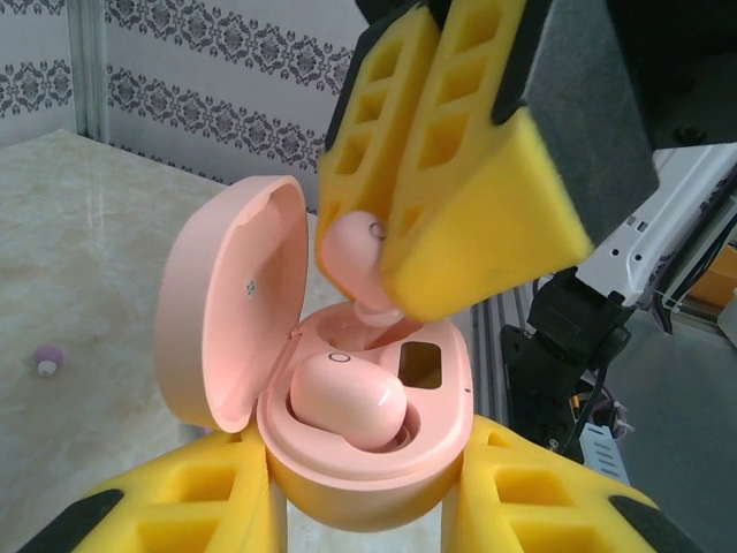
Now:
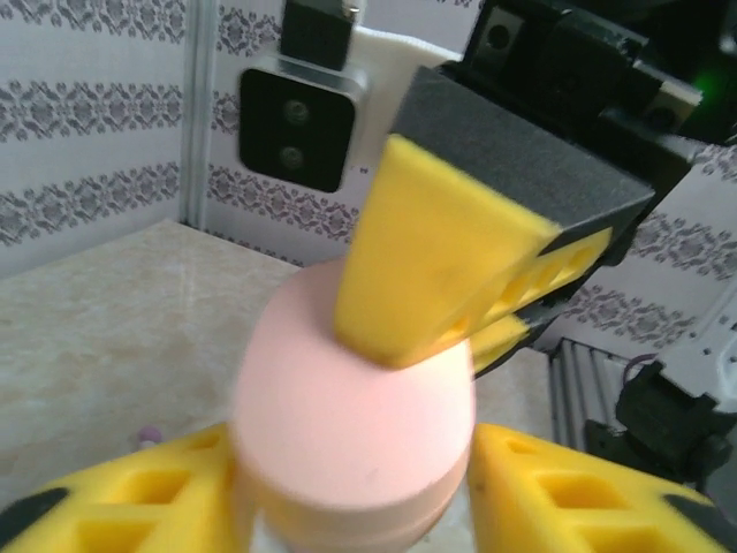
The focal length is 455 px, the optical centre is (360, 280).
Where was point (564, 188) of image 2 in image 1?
moved
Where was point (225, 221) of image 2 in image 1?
[132, 134]
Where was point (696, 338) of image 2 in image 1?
[607, 241]
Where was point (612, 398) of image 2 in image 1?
[527, 305]
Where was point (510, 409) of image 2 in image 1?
hidden
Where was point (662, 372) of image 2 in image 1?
[576, 274]
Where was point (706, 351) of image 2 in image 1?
[615, 252]
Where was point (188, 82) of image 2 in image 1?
out of view
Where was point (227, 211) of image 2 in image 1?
[134, 121]
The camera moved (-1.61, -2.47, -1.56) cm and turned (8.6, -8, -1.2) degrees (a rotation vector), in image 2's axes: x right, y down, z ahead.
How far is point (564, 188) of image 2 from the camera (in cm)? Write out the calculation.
Same point in image 1: it moved, so can't triangulate
Depth by eye ≈ 8.0 cm
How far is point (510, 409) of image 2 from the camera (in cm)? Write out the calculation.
Same point in image 1: hidden, so can't triangulate
Depth by eye ≈ 56.0 cm
